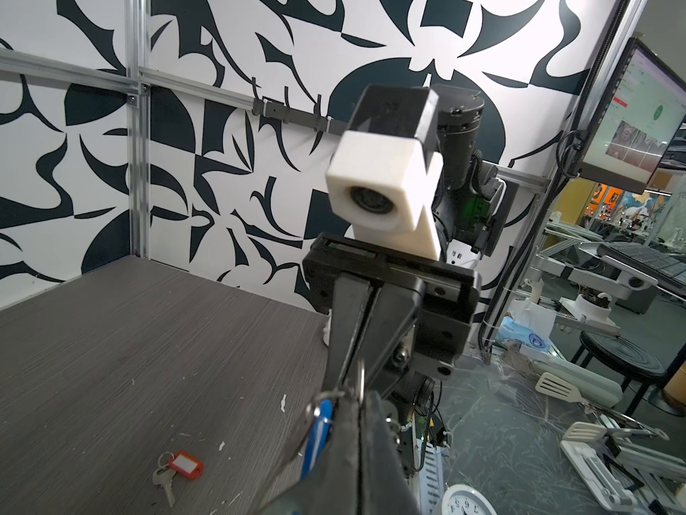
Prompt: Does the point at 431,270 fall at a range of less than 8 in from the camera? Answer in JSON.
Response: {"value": true}

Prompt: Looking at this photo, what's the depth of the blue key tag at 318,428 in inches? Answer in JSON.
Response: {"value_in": 4.6}

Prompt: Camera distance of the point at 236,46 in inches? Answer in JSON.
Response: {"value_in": 26.5}

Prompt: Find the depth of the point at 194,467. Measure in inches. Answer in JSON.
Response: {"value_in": 16.1}

